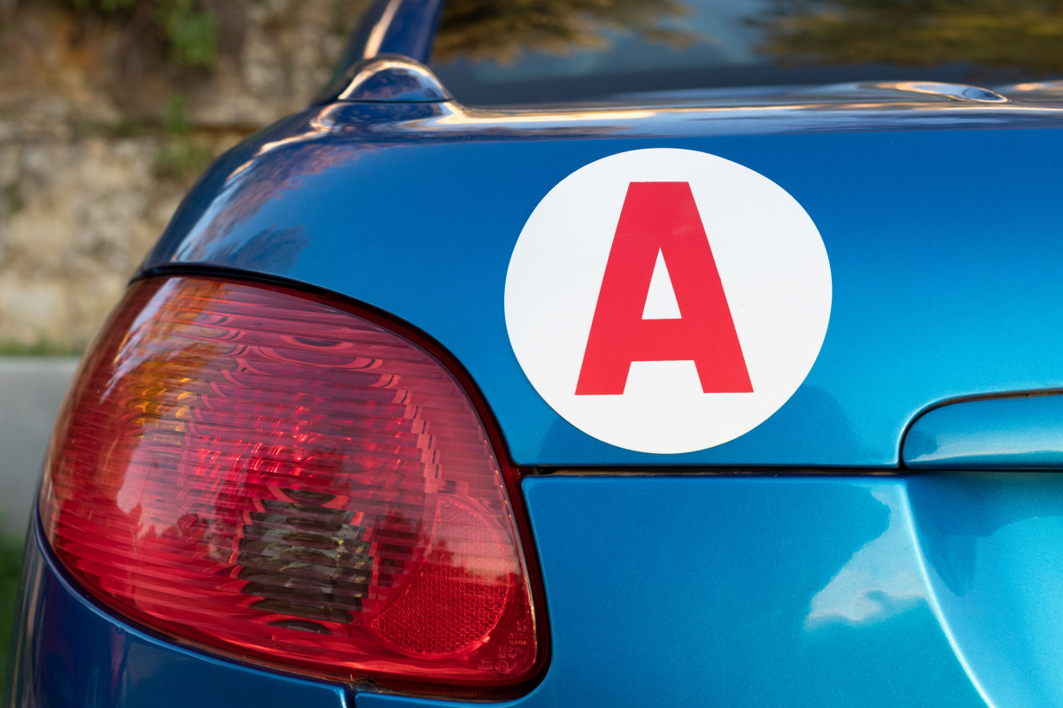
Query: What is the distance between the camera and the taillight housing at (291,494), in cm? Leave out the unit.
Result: 51.9
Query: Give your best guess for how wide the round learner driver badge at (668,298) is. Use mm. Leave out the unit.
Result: 149
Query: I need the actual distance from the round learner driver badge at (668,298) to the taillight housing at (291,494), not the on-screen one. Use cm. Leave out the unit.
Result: 20.0
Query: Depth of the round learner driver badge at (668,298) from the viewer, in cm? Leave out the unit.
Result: 50.1
